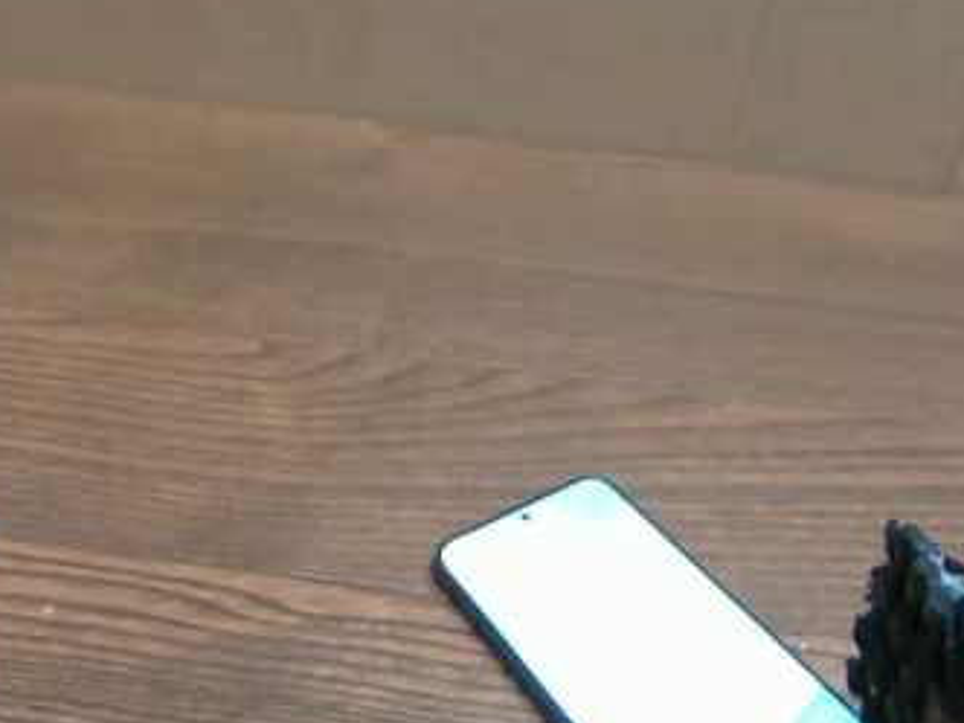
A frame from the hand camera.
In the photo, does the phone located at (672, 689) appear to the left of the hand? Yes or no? No.
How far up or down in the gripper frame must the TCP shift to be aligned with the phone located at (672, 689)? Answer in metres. Down: 0.159 metres.
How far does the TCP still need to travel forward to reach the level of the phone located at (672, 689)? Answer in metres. 0.117 metres.
